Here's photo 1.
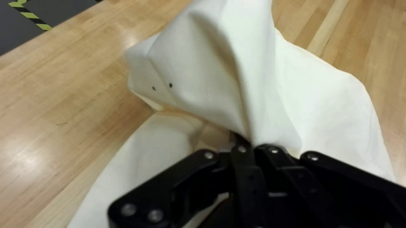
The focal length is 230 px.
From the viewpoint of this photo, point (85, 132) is 26.7 centimeters away.
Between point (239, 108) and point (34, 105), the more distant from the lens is point (34, 105).
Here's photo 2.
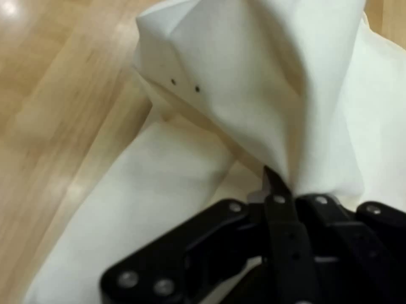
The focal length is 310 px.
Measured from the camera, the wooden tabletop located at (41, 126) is 22.7 centimeters away.
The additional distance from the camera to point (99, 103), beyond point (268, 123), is 9.6 centimeters.
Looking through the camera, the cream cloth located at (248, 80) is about 14.8 centimeters away.
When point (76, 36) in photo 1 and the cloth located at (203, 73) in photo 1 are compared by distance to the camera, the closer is the cloth located at (203, 73) in photo 1.
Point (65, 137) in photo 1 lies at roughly 26.1 centimeters from the camera.
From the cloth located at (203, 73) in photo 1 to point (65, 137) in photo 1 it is 19.5 centimeters.
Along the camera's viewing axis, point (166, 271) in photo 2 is 8.7 centimeters out.
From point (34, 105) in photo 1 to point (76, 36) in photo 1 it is 11.7 centimeters.
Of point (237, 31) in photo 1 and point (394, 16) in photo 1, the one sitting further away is point (394, 16) in photo 1.
